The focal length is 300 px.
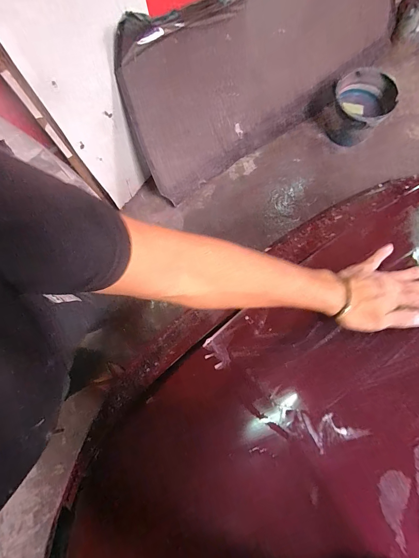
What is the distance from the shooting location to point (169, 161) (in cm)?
125.5

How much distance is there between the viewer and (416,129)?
4.322 feet

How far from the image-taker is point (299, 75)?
1289 mm

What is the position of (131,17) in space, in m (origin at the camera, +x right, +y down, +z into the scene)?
(-0.211, -0.706, 0.802)

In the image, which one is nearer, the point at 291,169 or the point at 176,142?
the point at 176,142

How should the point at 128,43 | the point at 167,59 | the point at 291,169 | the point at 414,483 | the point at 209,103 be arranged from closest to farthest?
the point at 414,483
the point at 128,43
the point at 167,59
the point at 209,103
the point at 291,169

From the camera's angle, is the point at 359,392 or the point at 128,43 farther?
the point at 128,43

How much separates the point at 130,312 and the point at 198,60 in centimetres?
101.8

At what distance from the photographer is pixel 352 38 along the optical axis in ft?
3.99

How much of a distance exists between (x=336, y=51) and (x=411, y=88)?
15.52 inches

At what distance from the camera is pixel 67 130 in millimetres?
941

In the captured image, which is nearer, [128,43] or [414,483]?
[414,483]

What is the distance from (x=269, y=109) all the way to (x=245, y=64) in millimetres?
224

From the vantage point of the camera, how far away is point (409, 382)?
39.2cm

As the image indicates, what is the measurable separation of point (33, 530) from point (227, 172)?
167.6 cm

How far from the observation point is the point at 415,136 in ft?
4.30

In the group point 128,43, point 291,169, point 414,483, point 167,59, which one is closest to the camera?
point 414,483

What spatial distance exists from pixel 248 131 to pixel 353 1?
568 millimetres

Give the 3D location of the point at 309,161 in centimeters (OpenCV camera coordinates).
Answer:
(46.7, -55.1, 138.7)

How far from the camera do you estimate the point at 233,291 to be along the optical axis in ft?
1.06

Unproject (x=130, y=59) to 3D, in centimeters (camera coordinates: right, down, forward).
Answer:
(-24.2, -67.7, 91.2)

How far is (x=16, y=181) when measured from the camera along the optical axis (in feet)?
0.55

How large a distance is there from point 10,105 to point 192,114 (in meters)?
0.66
